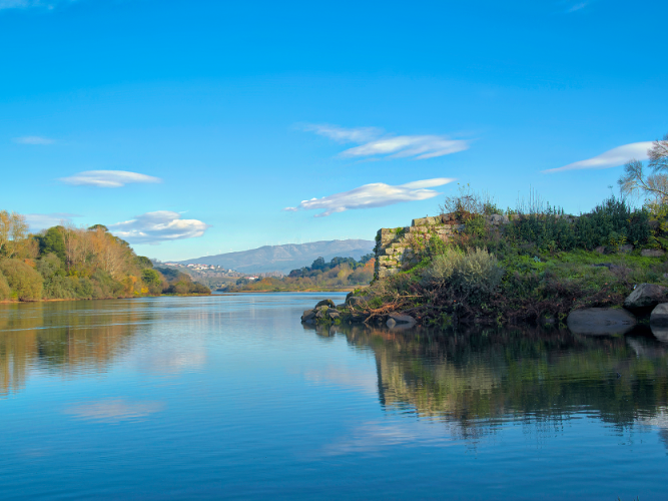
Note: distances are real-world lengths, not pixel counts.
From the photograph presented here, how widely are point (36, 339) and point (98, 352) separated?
454 centimetres

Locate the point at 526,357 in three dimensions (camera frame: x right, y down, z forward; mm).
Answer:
(3518, 1948, 8859)

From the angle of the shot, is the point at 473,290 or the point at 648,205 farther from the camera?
the point at 648,205

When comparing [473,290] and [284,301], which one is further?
[284,301]

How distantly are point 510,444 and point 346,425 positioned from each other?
1.62 m

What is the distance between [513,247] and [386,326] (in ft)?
21.1

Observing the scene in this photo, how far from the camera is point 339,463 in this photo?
13.0 feet

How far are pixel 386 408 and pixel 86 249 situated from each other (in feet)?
280

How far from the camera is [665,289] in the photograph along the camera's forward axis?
1368 centimetres

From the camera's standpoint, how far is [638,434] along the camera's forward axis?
430cm

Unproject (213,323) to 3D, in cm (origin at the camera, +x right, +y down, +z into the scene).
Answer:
(-519, 315, 2148)

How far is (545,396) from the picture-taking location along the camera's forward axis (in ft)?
18.9

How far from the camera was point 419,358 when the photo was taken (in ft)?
30.9

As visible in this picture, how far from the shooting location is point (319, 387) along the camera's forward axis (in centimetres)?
700

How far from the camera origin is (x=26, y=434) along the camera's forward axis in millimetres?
5072

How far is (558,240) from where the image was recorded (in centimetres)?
2033

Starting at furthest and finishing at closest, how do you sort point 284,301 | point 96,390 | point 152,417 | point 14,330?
point 284,301 > point 14,330 > point 96,390 > point 152,417

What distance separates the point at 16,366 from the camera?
31.6ft

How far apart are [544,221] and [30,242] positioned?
75.7m

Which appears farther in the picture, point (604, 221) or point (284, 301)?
point (284, 301)

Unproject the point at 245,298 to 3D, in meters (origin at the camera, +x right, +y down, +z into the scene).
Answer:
(-11.84, 6.43, 66.80)

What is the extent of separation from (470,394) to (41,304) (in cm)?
5724

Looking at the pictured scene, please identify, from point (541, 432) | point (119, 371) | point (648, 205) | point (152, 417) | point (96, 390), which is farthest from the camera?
point (648, 205)
